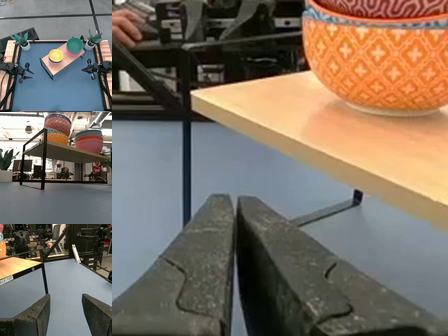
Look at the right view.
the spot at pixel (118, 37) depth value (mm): 811
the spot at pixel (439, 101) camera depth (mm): 319
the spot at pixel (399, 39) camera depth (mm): 288
